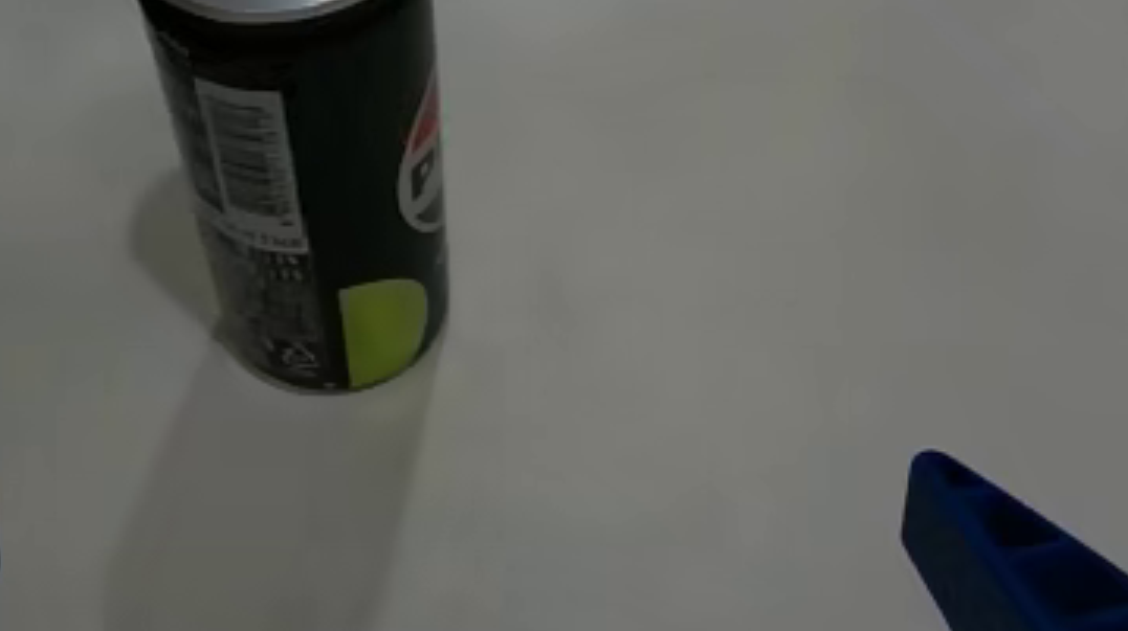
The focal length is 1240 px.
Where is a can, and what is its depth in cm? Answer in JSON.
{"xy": [290, 36], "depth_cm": 19.7}
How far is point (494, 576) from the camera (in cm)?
23.1
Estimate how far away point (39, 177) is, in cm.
31.4
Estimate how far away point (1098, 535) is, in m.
0.235
